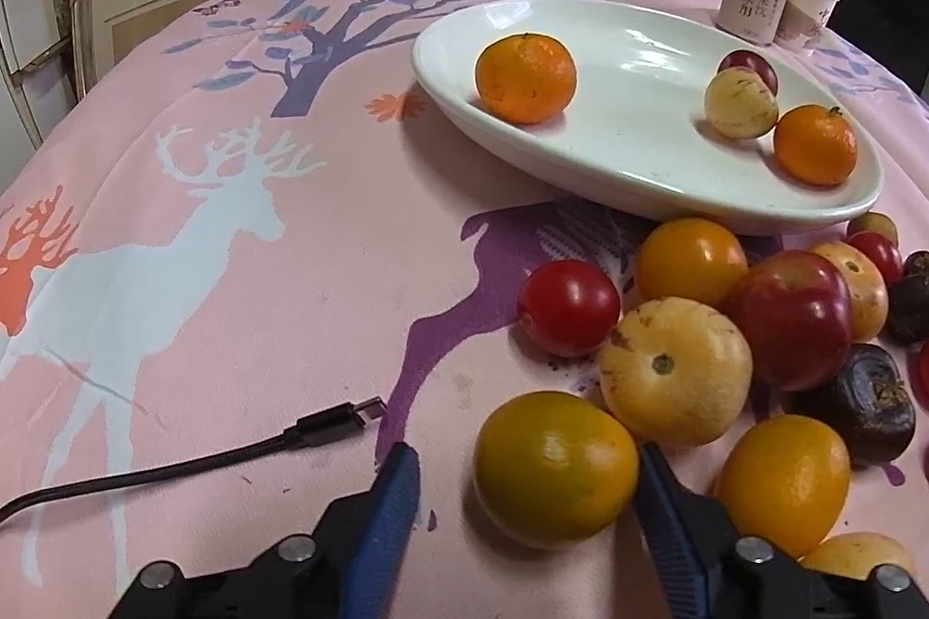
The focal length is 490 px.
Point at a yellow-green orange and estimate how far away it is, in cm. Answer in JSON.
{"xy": [556, 480], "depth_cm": 9.8}
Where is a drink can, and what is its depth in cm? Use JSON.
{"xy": [756, 3], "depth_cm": 37.4}
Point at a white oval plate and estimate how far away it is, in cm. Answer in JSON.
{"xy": [612, 191], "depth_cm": 15.7}
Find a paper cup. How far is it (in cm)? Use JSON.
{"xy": [808, 11], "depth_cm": 37.8}
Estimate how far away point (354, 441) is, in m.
0.129
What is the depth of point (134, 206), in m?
0.171
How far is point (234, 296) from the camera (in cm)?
15.3
